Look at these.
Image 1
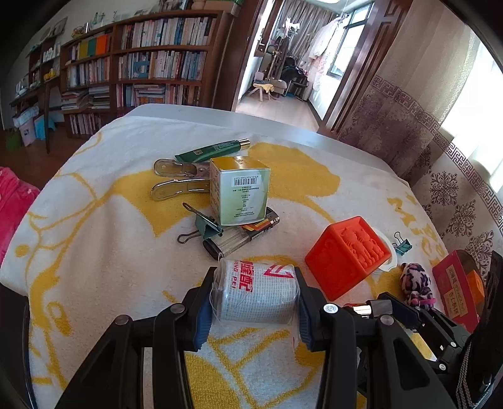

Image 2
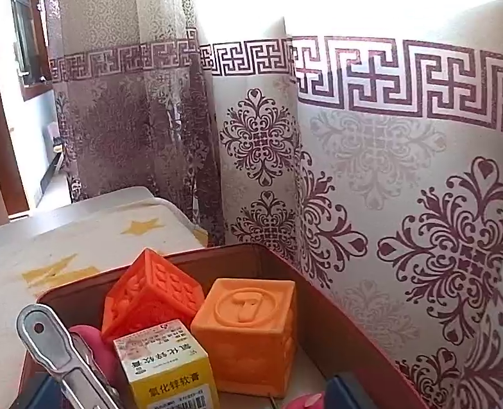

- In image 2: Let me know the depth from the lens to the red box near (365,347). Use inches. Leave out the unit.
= 7.4
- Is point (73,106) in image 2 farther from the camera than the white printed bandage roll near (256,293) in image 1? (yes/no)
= Yes
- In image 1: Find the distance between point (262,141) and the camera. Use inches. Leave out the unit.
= 13.3
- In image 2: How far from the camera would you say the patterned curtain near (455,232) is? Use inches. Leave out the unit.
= 10.1
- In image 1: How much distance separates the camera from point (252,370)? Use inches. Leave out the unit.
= 4.2
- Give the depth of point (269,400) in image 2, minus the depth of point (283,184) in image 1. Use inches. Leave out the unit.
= -1.5
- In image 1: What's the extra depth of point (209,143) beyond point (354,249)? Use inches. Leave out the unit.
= 5.7
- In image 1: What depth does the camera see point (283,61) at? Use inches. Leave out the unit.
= 104.4
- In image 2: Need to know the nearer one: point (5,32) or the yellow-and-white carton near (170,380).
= yellow-and-white carton near (170,380)
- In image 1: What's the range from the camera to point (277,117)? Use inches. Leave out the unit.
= 99.8
